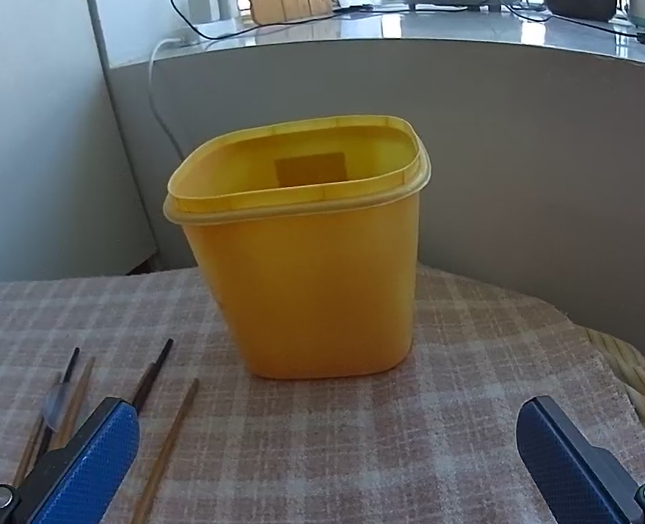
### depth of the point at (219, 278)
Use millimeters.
245

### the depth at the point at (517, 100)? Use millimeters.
315

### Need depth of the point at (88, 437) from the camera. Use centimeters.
8.3

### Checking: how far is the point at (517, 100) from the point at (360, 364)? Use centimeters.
23.3

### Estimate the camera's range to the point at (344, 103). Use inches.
15.8

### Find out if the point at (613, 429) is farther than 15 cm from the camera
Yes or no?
yes

